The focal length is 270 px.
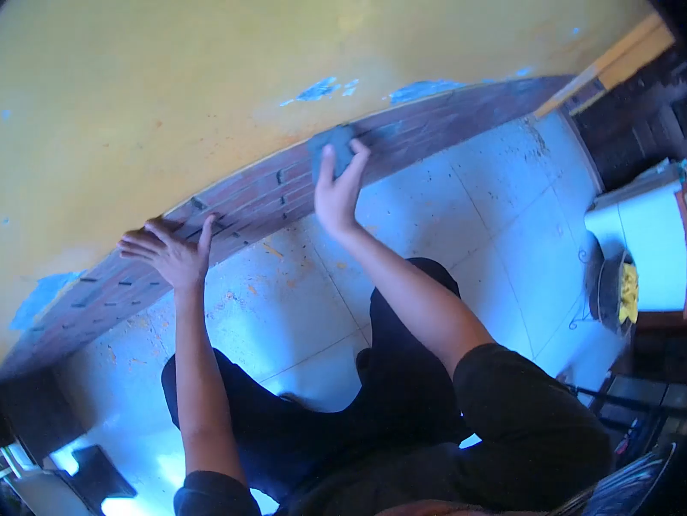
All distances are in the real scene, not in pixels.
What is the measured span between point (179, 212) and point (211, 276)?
0.45 meters

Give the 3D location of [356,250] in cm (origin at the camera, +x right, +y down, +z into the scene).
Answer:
(2.1, -1.1, 41.2)

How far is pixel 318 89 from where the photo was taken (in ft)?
0.81

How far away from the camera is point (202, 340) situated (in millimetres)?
382

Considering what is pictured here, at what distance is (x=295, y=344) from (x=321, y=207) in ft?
1.66

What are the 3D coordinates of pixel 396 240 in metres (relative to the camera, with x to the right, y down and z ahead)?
(0.168, -0.054, 0.828)

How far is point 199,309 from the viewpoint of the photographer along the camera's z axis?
401 mm

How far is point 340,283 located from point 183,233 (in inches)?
19.47

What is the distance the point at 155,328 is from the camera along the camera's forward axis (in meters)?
0.69

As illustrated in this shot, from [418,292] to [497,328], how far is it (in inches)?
25.99

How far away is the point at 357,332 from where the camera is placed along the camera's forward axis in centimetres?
78.3

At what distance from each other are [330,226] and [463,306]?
23.9 cm

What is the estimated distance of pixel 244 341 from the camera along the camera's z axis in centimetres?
73.1

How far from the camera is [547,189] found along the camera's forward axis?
0.97 meters

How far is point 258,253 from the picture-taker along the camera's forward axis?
29.83 inches

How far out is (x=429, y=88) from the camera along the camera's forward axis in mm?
354

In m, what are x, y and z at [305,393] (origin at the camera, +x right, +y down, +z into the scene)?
(-0.107, 0.403, 0.705)

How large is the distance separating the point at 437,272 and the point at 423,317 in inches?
5.31
